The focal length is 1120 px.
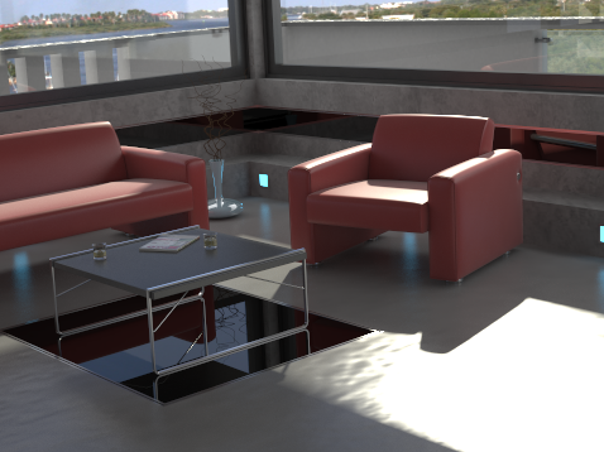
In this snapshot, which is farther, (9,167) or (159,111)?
(159,111)

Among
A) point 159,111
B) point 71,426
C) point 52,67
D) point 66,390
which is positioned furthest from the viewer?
point 159,111

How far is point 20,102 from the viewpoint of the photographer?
8579mm

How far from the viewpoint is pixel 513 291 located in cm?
660

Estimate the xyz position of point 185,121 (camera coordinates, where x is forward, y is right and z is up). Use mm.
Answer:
(9562, -1005, 896)

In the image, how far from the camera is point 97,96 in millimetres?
9021

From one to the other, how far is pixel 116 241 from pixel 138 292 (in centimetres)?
289

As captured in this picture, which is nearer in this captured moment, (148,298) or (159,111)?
(148,298)

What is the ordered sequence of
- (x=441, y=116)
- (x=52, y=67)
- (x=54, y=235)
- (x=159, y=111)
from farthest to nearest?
1. (x=159, y=111)
2. (x=52, y=67)
3. (x=441, y=116)
4. (x=54, y=235)

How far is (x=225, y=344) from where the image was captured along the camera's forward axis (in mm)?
5864

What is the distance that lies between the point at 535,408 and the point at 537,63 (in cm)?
374

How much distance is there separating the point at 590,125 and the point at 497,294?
5.56 feet

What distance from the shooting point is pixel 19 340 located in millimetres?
6046

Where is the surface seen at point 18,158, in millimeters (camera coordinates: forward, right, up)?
(7602, -1956, 465)

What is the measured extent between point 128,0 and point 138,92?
0.77 metres

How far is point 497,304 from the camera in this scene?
6347 millimetres

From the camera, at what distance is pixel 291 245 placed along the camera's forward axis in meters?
7.29

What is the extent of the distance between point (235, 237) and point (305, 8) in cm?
386

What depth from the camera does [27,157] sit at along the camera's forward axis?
25.1 feet

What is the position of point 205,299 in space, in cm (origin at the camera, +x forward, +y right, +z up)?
(667, -58, -44)

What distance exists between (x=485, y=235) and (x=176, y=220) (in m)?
2.18

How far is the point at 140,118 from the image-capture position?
9.25m

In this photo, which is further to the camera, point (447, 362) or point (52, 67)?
point (52, 67)
